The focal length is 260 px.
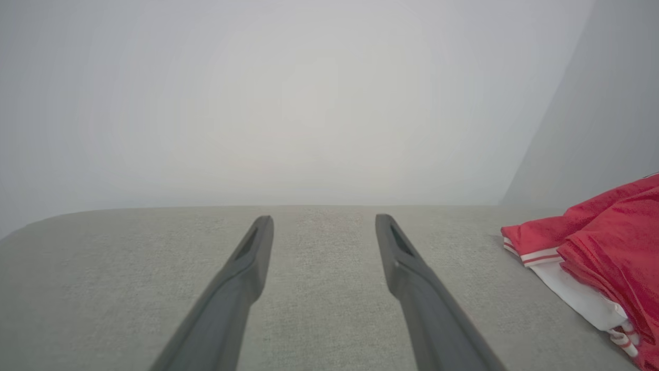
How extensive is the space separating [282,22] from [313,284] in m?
0.41

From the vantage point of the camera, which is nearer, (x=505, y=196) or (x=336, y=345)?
(x=336, y=345)

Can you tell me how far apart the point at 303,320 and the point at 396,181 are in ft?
1.55

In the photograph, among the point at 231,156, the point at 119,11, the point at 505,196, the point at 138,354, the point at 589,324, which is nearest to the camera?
the point at 138,354

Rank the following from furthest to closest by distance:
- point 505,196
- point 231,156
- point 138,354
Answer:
point 505,196 → point 231,156 → point 138,354

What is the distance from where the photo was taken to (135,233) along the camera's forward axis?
29.5 cm

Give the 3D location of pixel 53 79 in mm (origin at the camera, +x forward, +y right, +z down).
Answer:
(396, -449, -173)

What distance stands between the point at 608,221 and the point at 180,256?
49.4cm

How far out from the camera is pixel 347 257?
0.29 metres

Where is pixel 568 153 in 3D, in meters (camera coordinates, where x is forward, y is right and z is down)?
(0.711, 0.682, -0.091)

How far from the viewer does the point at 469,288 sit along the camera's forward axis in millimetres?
270

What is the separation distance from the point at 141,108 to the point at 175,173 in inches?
5.23

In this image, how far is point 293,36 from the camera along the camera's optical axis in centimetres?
43.9

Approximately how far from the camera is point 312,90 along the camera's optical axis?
0.49 meters

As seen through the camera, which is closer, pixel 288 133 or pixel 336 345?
pixel 336 345

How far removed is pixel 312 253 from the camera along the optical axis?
11.58 inches

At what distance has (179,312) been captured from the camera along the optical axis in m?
0.21

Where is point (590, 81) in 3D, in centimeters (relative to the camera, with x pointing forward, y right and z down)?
(61.4, 65.0, -26.1)

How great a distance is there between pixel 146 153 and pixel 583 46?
3.196 feet

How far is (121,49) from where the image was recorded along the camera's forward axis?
39.9 centimetres

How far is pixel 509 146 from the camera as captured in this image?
652 millimetres

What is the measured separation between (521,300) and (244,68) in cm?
51.9

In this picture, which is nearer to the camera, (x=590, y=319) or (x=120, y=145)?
(x=590, y=319)
